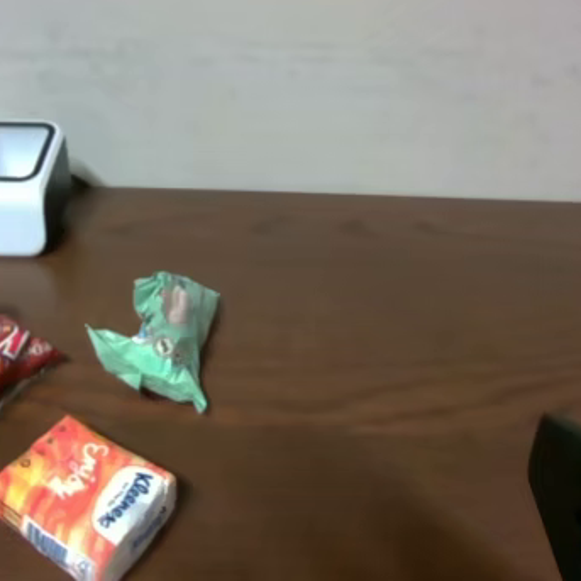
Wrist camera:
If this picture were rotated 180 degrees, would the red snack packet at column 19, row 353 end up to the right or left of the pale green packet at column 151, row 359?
right

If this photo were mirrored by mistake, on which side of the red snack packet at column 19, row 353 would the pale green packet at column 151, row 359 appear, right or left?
left

